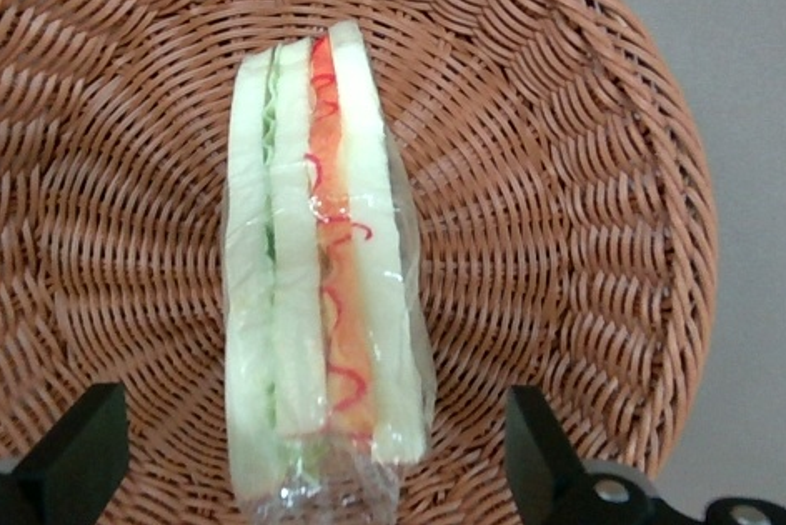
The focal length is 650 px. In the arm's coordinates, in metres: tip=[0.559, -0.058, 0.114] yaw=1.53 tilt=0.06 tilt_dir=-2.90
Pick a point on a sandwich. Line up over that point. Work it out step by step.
Sandwich: at (323, 280)
Where the gripper would land: (321, 395)
Error right in the image ~ 0.001 m
Error up in the image ~ 0.028 m
Image right, in the arm's axes = (cos(yaw), sin(yaw)) = (cos(1.53), sin(1.53)) = (0.041, 0.999)
Image up, in the arm's axes = (-sin(yaw), cos(yaw)) = (-0.999, 0.041)
Move = error right * image right + error up * image up = 0.001 * (0.041, 0.999) + 0.028 * (-0.999, 0.041) = (-0.028, 0.002) m
Target = tip + move = (0.559, -0.058) + (-0.028, 0.002) = (0.531, -0.056) m
Length of the move = sqrt((-0.028)**2 + 0.002**2) = 0.028 m
Already lined up (within 0.02 m)? 0.028 >= 0.02, so no
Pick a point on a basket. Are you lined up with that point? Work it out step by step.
Basket: at (49, 180)
Where the gripper would land: (321, 395)
Error right in the image ~ -0.119 m
Error up in the image ~ 0.046 m
Image right, in the arm's axes = (cos(yaw), sin(yaw)) = (cos(1.53), sin(1.53)) = (0.041, 0.999)
Image up, in the arm's axes = (-sin(yaw), cos(yaw)) = (-0.999, 0.041)
Move = error right * image right + error up * image up = -0.119 * (0.041, 0.999) + 0.046 * (-0.999, 0.041) = (-0.051, -0.117) m
Target = tip + move = (0.559, -0.058) + (-0.051, -0.117) = (0.508, -0.175) m
Length of the move = sqrt((-0.051)**2 + (-0.117)**2) = 0.128 m
Lined up (within 0.02 m)? 0.128 >= 0.02, so no
